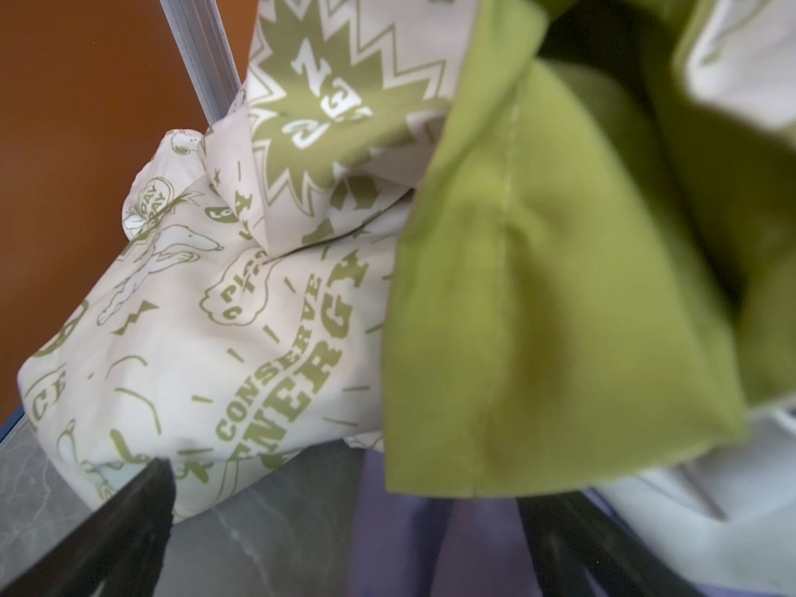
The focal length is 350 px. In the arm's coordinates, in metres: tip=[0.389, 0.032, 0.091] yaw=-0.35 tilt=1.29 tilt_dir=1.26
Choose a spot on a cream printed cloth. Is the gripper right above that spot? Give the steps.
Cream printed cloth: at (211, 360)
Going straight down, the gripper lands at: (366, 537)
Offset right in the picture ≈ -0.040 m
Offset up in the picture ≈ 0.029 m
Picture right, in the arm's axes = (cos(yaw), sin(yaw)) = (cos(-0.35), sin(-0.35)) = (0.939, -0.343)
Picture up, in the arm's axes = (-sin(yaw), cos(yaw)) = (0.343, 0.939)
Move = offset right × picture right + offset up × picture up = -0.040 × (0.939, -0.343) + 0.029 × (0.343, 0.939) = (-0.028, 0.041) m
Target = tip + move = (0.389, 0.032) + (-0.028, 0.041) = (0.361, 0.073) m
Distance to move = √((-0.028)² + 0.041²) = 0.050 m
Lined up (within 0.02 m)? 0.050 ≥ 0.02, so no
